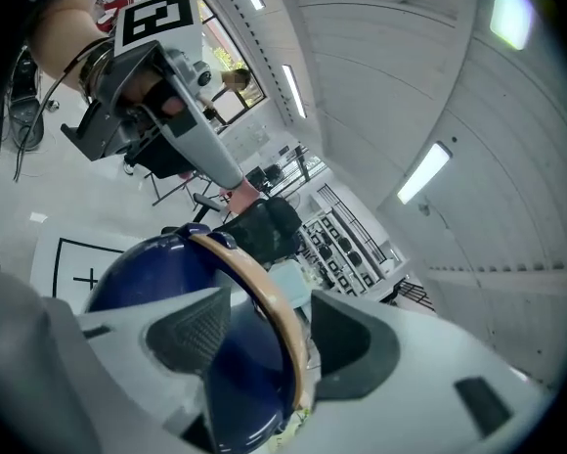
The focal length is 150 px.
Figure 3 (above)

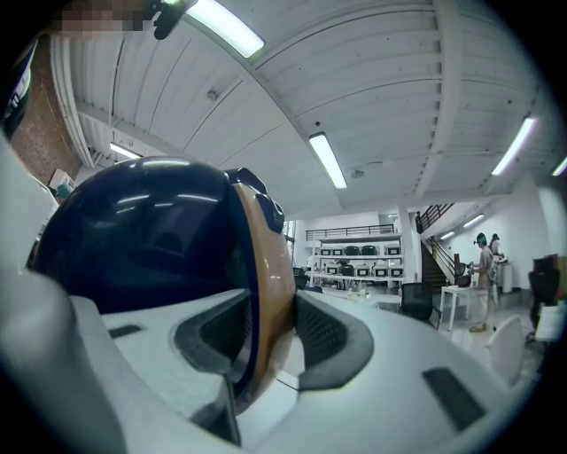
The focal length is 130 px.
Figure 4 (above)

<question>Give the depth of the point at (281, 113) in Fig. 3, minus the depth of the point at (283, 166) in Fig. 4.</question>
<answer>4.6 ft</answer>
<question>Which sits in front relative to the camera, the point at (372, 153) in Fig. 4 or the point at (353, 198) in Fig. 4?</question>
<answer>The point at (372, 153) in Fig. 4</answer>
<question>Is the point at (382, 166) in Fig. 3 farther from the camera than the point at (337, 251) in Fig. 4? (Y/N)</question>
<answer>N</answer>
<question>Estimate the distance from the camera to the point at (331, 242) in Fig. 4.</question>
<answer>10.2 ft</answer>
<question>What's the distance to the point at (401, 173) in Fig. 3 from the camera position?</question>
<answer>6.1 ft</answer>
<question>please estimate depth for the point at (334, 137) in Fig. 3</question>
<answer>9.2 ft</answer>
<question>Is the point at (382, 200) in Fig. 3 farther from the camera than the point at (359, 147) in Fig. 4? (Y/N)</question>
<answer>Y</answer>
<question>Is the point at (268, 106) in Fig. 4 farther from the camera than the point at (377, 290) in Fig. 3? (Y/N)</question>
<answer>N</answer>
